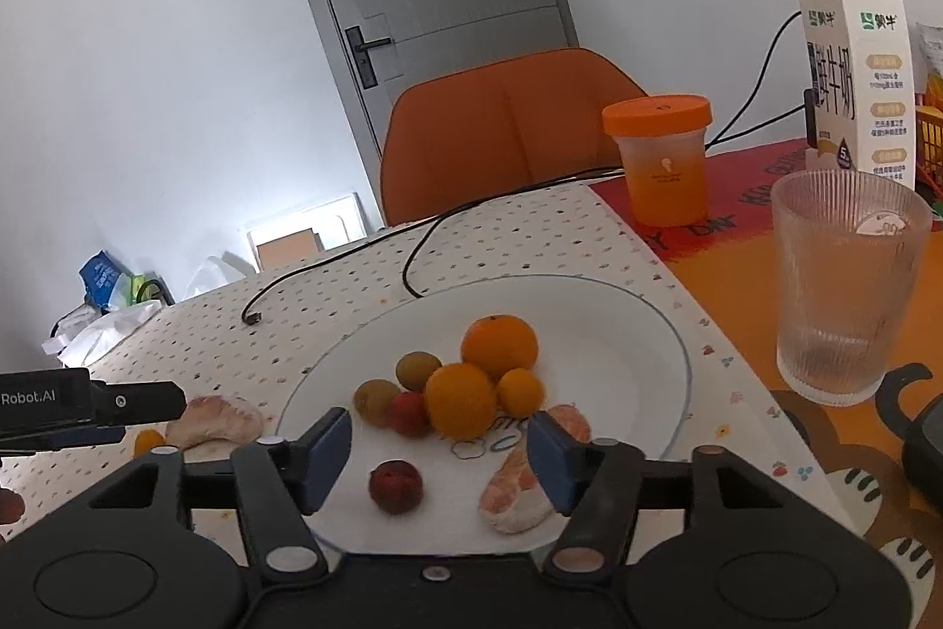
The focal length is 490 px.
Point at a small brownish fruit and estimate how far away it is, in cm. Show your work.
Pixel: (373, 396)
Endpoints: (366, 422), (381, 379)
Apparent size = sqrt((381 - 366)^2 + (422 - 379)^2) = 46 px
True size ≈ 2.5 cm
Depth = focal length * true size / apparent size = 490 * 2.5 / 46 = 26.6 cm
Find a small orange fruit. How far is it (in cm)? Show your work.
Pixel: (497, 343)
Endpoints: (462, 359), (534, 333)
Apparent size = sqrt((534 - 462)^2 + (359 - 333)^2) = 77 px
True size ≈ 4.2 cm
Depth = focal length * true size / apparent size = 490 * 4.2 / 77 = 26.7 cm
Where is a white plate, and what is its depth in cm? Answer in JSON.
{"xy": [613, 359], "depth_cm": 24.1}
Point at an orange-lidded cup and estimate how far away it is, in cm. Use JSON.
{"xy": [660, 133], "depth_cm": 35.2}
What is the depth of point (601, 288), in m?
0.268
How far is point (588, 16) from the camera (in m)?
1.364
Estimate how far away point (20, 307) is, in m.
1.857
